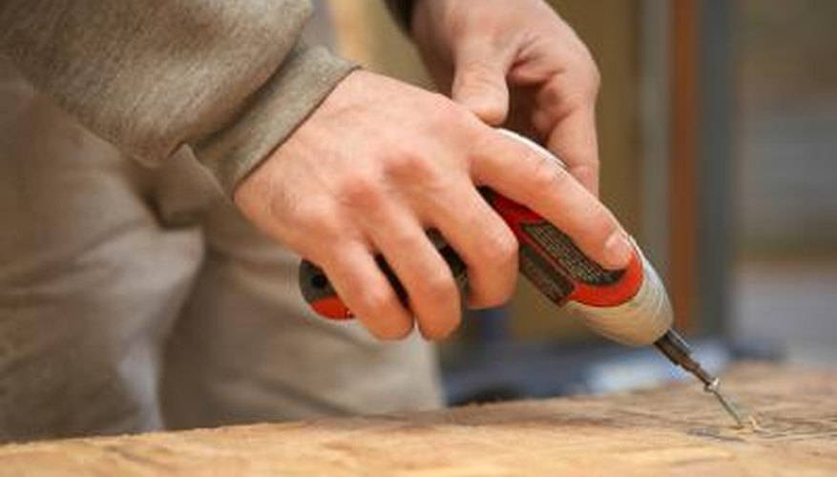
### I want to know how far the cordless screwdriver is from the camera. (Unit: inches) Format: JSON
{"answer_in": 41.3}

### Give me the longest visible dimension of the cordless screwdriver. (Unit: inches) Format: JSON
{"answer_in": 8.3}

